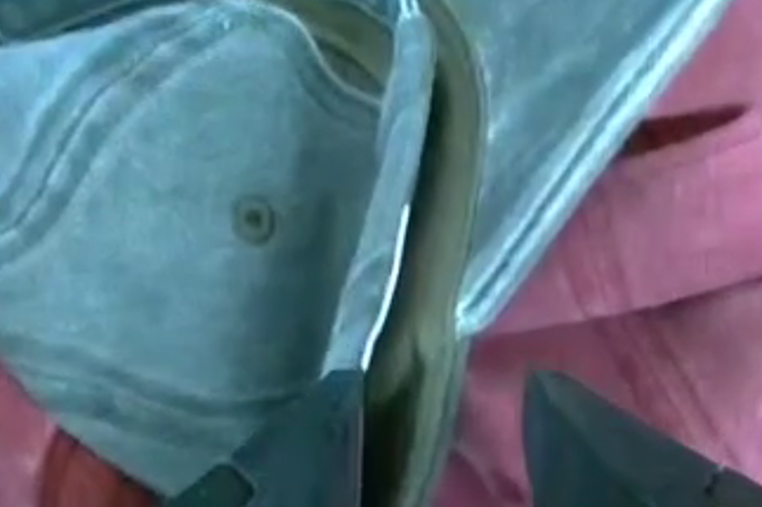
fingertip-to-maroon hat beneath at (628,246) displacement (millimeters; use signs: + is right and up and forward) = (43, 11, 42)
